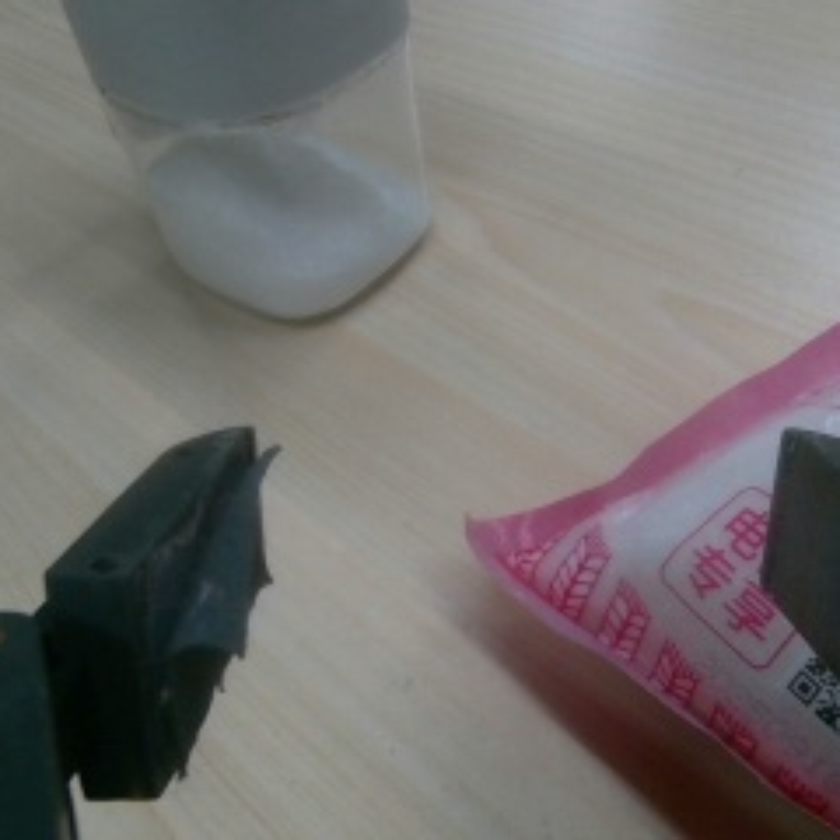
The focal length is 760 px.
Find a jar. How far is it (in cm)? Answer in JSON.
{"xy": [257, 89], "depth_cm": 17.0}
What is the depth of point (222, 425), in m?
0.207
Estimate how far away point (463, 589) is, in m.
0.171
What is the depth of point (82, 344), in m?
0.232
